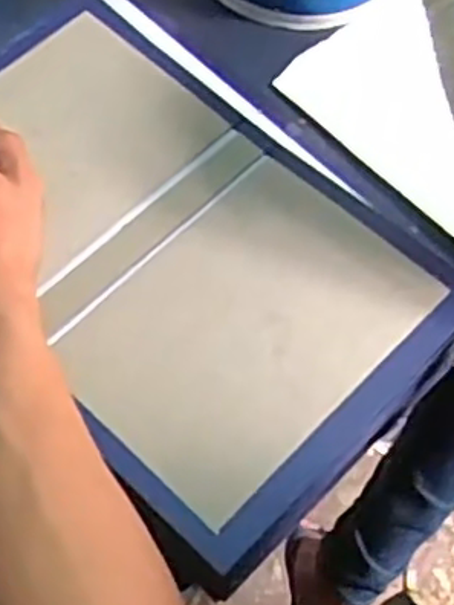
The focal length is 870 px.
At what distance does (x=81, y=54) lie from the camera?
52.4 cm

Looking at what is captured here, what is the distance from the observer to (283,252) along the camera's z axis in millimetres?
489

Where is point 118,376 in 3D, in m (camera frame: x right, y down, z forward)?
(-0.056, 0.038, 0.443)

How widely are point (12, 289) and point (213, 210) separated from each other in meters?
0.13

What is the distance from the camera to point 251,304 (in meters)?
0.47

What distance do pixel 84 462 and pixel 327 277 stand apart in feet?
0.62

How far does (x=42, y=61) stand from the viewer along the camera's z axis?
0.52m

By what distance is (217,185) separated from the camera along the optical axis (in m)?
0.50

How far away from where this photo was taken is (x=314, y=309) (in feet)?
1.54

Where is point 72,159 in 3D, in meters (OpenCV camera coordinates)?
(-0.093, -0.086, 0.512)

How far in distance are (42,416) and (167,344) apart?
0.10m

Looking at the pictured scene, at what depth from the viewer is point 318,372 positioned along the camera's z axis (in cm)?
45.0

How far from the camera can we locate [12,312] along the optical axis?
15.95 inches

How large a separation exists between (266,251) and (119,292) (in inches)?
3.39

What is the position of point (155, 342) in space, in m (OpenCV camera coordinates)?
(-0.038, 0.021, 0.453)

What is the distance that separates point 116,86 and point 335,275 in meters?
0.17

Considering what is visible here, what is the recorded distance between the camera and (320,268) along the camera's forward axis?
0.49 metres
